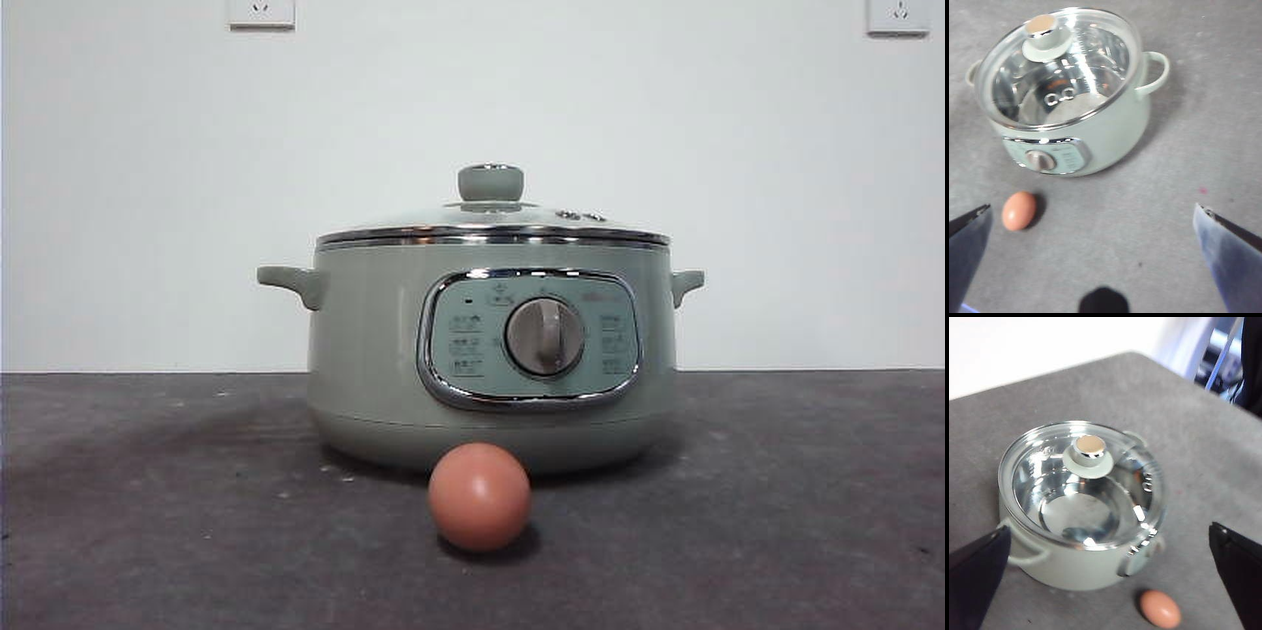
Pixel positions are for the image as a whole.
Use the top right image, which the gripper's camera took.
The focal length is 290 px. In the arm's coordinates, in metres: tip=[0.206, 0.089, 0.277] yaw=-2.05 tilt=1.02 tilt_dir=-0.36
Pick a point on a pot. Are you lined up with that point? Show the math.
Pot: at (1101, 133)
Going straight down, the gripper lands at: (1140, 311)
Error right in the picture ≈ -0.028 m
Error up in the picture ≈ 0.184 m
Picture right, in the arm's axes = (cos(yaw), sin(yaw)) = (cos(-2.05), sin(-2.05)) = (-0.461, -0.887)
Picture up, in the arm's axes = (-sin(yaw), cos(yaw)) = (0.887, -0.461)
Move = error right × picture right + error up × picture up = -0.028 × (-0.461, -0.887) + 0.184 × (0.887, -0.461) = (0.176, -0.060) m
Target = tip + move = (0.206, 0.089) + (0.176, -0.060) = (0.382, 0.029) m
Distance to move = √(0.176² + (-0.060)²) = 0.186 m
Lined up (within 0.02 m)? 0.186 ≥ 0.02, so no
